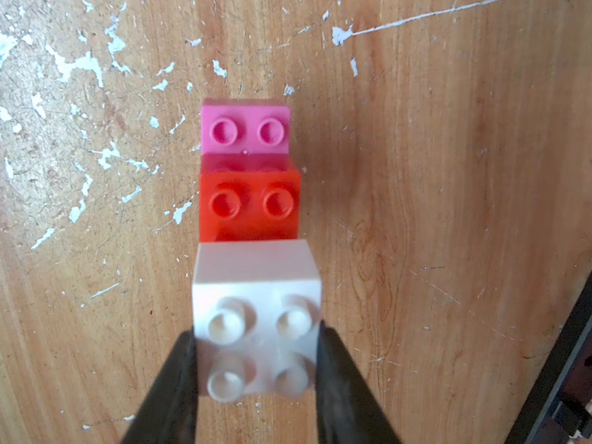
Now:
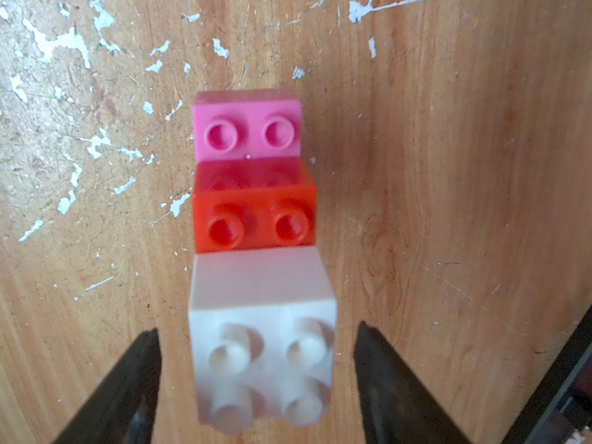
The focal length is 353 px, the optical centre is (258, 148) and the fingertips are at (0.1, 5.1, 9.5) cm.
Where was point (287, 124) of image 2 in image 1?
[279, 125]
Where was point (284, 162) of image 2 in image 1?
[275, 157]
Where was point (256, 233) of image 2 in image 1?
[250, 209]
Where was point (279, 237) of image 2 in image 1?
[269, 212]
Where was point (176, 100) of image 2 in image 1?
[179, 115]
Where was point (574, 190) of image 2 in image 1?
[546, 195]
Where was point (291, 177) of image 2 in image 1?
[281, 167]
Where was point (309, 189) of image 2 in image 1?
[296, 176]
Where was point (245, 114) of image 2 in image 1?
[244, 115]
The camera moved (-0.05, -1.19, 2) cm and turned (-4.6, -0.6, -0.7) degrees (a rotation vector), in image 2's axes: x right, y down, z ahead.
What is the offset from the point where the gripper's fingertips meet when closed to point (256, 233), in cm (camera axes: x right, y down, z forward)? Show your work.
Match in image 1: (250, 209)
Lens distortion: small
Without the rotation = (250, 209) rotated by (4.6, 0.6, 0.7) degrees = (253, 180)
Parallax in y = 180 − 233 = -53 px
Pixels from centre = 180 − 148 = 32 px
Depth = (focal length × move down − pixels from centre × move ahead) ÷ parallax = (353 × (-1.19) − 32 × 2) ÷ (-53) = (-420.07 − 64) ÷ (-53) = -484.07 ÷ (-53) = 9.1 cm
Right of the camera = (x − centre x) × depth ÷ focal length = (256 − 258) × 9.1 ÷ 353 = -0.1 cm
Down from the camera = (y − centre y) × depth ÷ focal length = (233 − 148) × 9.1 ÷ 353 = 2.2 cm
Offset = (right, down, depth) − fingertips = (-0.1, 2.2, 9.1) − (0.1, 5.1, 9.5) = (-0.2, -2.9, -0.4) cm
Would the fingertips close on that exact spot? no
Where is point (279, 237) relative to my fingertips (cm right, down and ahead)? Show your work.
Match in image 1: (269, 212)
Lens distortion: small
Without the rotation = (269, 212) rotated by (4.6, 0.6, 0.7) degrees = (272, 183)
Parallax in y = 183 − 237 = -54 px
Pixels from centre = 183 − 148 = 35 px
Depth = (focal length × move down − pixels from centre × move ahead) ÷ parallax = (353 × (-1.19) − 35 × 2) ÷ (-54) = (-420.07 − 70) ÷ (-54) = -490.07 ÷ (-54) = 9.1 cm
Right of the camera ≈ 0.5 cm
Down from the camera ≈ 2.1 cm
Offset = (right, down, depth) − fingertips = (0.5, 2.1, 9.1) − (0.1, 5.1, 9.5) = (0.4, -3.0, -0.4) cm
Would the fingertips close on that exact spot? no
